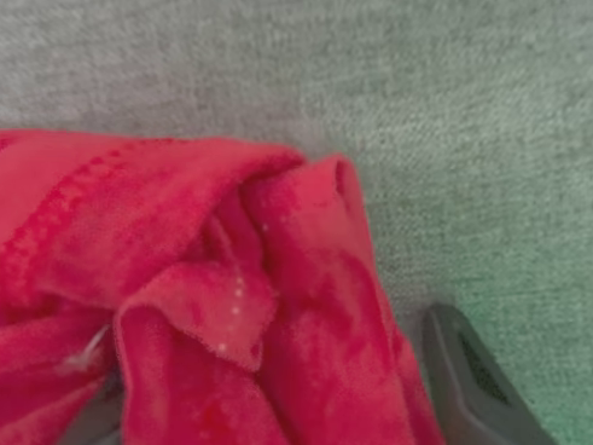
How far back from the lens is the surface at (540, 296) in cm? Return JSON. -> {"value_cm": 8.6}
please estimate depth for the surface at (131, 39)
(Unit: cm) Return JSON. -> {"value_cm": 9.0}
How far away does the surface at (23, 105) sit from the point where this was shot in cm? Return JSON. -> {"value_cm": 9.3}
quick q: the surface at (540, 328) under 20 cm from the cam? Return JSON. -> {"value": true}
Range to the surface at (168, 29) in cm? Return JSON. -> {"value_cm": 9.0}
